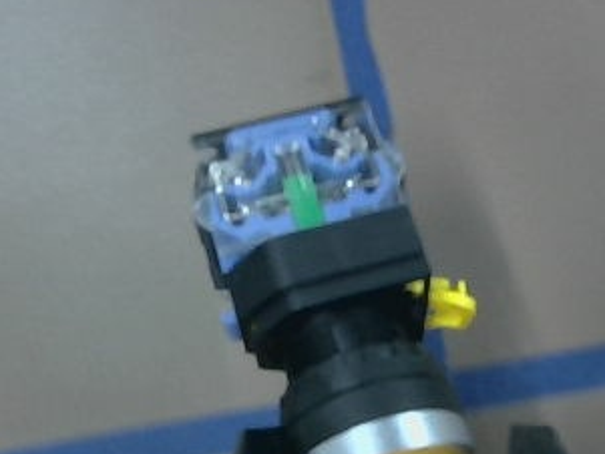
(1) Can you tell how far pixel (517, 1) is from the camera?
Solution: The depth is 24.3 cm.
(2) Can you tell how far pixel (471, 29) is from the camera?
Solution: The depth is 24.0 cm.
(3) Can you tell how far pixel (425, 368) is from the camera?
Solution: The depth is 14.5 cm.
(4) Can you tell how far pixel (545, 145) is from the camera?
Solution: The depth is 22.2 cm.
